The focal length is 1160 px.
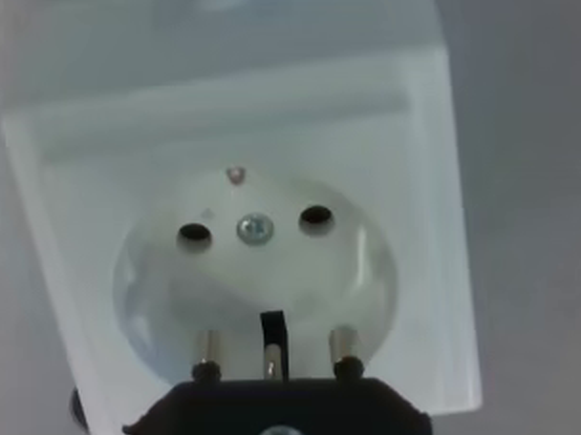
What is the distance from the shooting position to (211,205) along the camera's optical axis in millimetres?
176

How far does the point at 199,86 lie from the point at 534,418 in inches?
4.60

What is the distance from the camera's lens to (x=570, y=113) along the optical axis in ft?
0.673

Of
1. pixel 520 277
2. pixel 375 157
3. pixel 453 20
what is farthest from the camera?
pixel 520 277

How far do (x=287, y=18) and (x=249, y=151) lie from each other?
0.082 ft

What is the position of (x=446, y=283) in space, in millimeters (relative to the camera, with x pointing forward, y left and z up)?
(165, -21, -9)

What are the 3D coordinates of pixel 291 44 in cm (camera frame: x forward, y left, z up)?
(16.0, 0.0, 2.3)

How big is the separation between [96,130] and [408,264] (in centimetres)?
4.5

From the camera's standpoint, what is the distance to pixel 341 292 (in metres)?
0.179

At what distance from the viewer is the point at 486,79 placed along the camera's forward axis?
0.202m

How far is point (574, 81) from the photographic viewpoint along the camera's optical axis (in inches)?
7.95

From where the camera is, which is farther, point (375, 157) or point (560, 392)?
point (560, 392)

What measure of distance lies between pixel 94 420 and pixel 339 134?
0.060 metres

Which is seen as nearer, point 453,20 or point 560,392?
point 453,20

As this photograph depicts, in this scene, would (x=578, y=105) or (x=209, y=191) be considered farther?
(x=578, y=105)

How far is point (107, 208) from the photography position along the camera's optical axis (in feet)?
0.519

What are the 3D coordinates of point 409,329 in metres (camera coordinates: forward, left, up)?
(0.167, -0.017, -0.015)

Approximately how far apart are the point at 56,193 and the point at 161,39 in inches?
1.10

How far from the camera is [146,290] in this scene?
0.563ft

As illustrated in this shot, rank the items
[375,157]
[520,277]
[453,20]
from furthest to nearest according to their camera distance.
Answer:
[520,277] > [453,20] > [375,157]

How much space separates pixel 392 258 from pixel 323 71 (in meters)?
0.028

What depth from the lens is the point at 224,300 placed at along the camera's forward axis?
0.183 metres

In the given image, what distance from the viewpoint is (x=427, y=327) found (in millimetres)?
167
